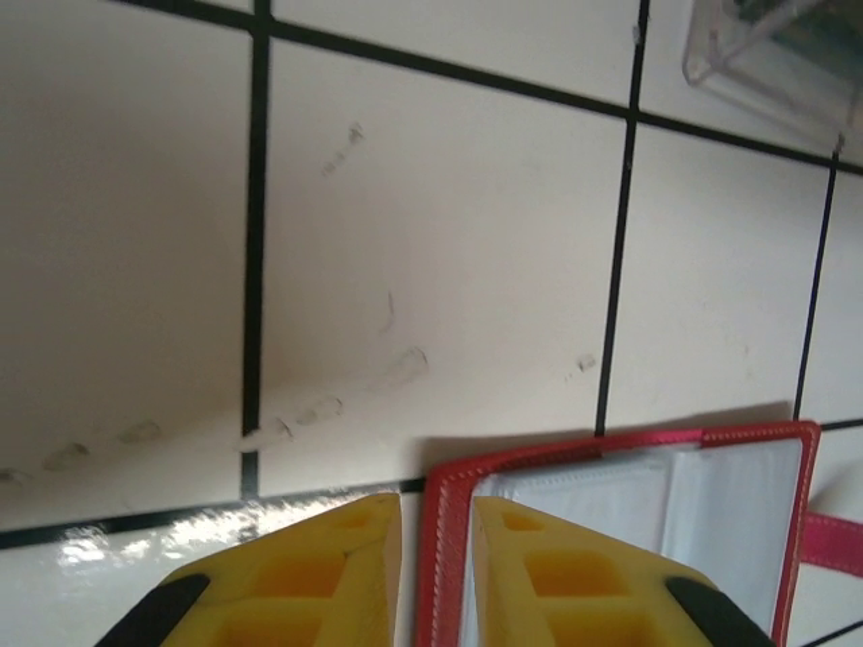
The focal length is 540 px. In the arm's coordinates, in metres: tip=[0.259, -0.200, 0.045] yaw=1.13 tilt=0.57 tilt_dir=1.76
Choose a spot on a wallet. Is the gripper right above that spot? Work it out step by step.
Wallet: pixel (711, 499)
Going straight down, the gripper lands at: (363, 452)
Gap right in the image ≈ 0.115 m
Gap up in the image ≈ -0.033 m
Image right, in the arm's axes = (cos(yaw), sin(yaw)) = (cos(1.13), sin(1.13)) = (0.427, 0.904)
Image up, in the arm's axes = (-sin(yaw), cos(yaw)) = (-0.904, 0.427)
Move = gap right × image right + gap up × image up = 0.115 × (0.427, 0.904) + (-0.033) × (-0.904, 0.427) = (0.079, 0.090) m
New position = tip + move = (0.259, -0.200) + (0.079, 0.090) = (0.338, -0.110) m
Distance to move = √(0.079² + 0.090²) = 0.120 m
Lined up (within 0.02 m)? 0.120 ≥ 0.02, so no
